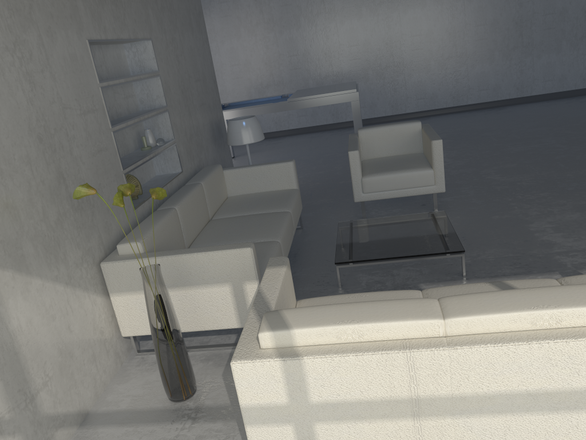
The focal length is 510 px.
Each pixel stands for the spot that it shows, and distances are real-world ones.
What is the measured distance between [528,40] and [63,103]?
25.0 feet

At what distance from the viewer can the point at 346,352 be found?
1.51m

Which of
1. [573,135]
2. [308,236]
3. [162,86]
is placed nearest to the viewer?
[162,86]

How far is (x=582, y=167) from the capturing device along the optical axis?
186 inches

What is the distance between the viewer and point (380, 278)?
127 inches

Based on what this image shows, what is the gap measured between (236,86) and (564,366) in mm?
7953

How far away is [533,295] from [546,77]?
778 cm

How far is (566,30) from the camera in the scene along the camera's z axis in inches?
309

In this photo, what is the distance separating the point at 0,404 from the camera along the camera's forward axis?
1.87 meters

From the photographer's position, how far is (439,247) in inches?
121

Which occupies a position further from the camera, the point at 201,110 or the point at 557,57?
the point at 557,57

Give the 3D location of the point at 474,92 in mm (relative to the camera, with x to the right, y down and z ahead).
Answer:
(2970, -2082, 8297)

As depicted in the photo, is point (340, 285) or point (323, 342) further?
point (340, 285)

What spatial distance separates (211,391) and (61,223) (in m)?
1.05

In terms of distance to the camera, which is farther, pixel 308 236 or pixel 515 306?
pixel 308 236

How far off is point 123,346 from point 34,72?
146cm

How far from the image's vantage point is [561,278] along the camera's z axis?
2164 millimetres

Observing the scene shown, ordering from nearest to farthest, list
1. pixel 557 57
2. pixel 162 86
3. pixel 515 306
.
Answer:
pixel 515 306, pixel 162 86, pixel 557 57

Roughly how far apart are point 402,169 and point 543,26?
5.41m

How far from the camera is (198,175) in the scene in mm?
3870

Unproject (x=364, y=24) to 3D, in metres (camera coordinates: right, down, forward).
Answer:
(1.15, -3.13, 8.14)

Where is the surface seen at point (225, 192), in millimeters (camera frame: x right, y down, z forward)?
(-557, -225, 4203)

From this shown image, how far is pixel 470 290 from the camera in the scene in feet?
7.10
